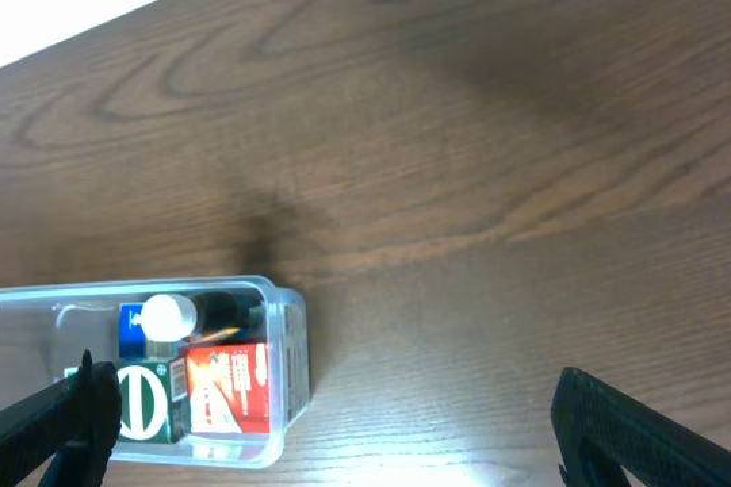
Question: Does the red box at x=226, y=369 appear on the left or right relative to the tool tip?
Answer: left

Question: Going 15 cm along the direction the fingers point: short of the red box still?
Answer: Yep.

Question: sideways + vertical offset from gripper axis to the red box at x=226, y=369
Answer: 8.6 cm to the left, then 16.0 cm down.

